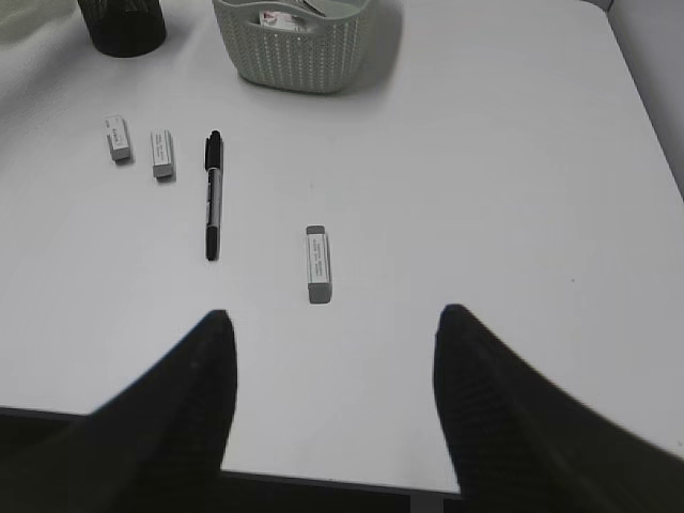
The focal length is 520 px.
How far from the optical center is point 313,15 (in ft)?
1.479

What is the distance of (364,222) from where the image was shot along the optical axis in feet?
1.404

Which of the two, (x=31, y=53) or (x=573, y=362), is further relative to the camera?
(x=31, y=53)

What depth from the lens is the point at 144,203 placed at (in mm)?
434

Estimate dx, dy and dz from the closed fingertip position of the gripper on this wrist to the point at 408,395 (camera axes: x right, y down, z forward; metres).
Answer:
(0.043, 0.078, 0.221)

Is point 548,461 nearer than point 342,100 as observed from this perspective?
Yes

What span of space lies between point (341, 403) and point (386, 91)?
1.053 ft

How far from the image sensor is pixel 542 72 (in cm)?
55.4

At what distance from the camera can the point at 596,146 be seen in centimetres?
48.9

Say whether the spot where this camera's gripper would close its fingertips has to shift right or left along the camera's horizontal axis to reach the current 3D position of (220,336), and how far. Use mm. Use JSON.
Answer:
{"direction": "left", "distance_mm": 23}

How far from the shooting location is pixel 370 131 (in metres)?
0.494

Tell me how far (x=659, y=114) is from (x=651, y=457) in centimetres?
55.6

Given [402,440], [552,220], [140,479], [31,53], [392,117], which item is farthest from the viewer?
[31,53]

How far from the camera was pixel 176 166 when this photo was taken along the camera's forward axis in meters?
0.460

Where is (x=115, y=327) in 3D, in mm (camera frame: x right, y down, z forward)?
(-158, 63, 366)

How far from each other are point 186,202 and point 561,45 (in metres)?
0.439

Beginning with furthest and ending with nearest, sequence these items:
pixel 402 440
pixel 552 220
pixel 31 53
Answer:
pixel 31 53 > pixel 552 220 > pixel 402 440

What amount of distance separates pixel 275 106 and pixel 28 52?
10.69 inches

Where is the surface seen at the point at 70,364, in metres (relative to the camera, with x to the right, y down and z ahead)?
(-0.181, 0.085, 0.349)

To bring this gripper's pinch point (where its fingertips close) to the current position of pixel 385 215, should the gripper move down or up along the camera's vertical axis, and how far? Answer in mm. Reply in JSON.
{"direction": "up", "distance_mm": 43}

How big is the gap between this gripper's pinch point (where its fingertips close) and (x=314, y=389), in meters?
0.235

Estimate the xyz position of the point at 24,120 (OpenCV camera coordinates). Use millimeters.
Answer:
(-296, -108, 488)

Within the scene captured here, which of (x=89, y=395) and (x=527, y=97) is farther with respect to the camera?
(x=527, y=97)

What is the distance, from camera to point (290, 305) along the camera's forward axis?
380 mm

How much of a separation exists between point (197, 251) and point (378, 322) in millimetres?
150

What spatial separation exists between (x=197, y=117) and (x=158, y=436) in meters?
0.465

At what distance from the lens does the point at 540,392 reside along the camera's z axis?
0.083 meters
